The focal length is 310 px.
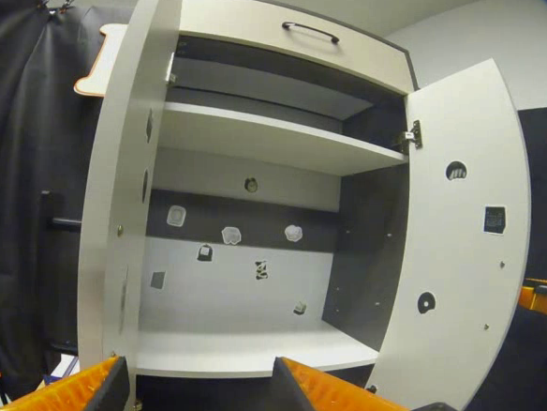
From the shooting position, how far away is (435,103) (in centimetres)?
48.1

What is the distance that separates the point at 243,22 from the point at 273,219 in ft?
1.599

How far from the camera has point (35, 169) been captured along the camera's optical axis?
567 mm

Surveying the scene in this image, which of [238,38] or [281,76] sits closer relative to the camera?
[238,38]

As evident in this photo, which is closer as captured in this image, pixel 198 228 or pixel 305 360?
pixel 305 360

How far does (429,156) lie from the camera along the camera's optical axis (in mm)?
493

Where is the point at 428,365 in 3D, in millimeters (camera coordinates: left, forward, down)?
(-270, 371, 272)

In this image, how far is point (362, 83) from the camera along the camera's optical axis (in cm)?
54.5

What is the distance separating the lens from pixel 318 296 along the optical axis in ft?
2.449

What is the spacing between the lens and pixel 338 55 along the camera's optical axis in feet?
1.631

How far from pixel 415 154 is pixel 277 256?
16.08 inches

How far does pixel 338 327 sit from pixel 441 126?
547 millimetres

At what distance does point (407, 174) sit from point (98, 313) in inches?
22.90

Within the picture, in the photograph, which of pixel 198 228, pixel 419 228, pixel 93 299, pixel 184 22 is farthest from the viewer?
pixel 198 228

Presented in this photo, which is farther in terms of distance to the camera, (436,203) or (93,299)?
(436,203)

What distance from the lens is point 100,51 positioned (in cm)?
62.6

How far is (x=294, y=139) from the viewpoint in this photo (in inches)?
20.87

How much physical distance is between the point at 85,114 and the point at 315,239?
0.688 meters

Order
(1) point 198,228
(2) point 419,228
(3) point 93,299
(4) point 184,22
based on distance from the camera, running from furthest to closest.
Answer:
(1) point 198,228 > (2) point 419,228 > (4) point 184,22 > (3) point 93,299

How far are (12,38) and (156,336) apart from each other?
2.991 feet

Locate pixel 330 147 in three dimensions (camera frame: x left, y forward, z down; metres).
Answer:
(-0.111, 0.556, -0.124)

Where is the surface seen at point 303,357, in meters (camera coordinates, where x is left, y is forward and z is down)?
(-0.071, 0.489, 0.314)

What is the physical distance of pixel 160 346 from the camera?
448 mm
